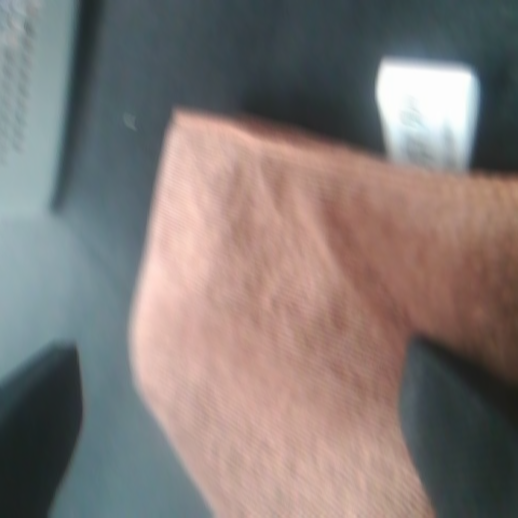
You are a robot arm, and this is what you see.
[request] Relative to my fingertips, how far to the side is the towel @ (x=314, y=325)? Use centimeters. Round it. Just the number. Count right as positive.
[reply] +2
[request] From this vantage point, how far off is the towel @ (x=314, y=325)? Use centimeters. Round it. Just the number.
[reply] 14
